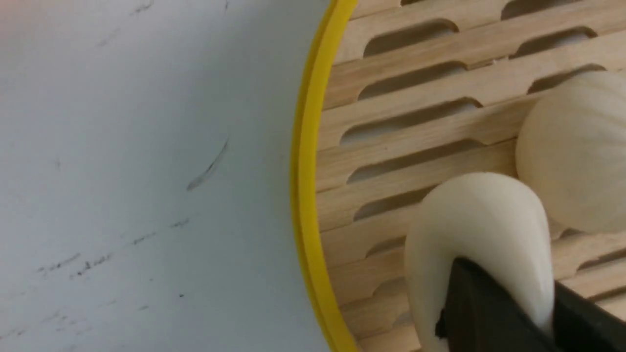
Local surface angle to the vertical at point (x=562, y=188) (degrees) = 34°
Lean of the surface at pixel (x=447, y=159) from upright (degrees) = 78°
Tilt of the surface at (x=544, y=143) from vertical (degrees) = 31°
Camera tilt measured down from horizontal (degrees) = 87°
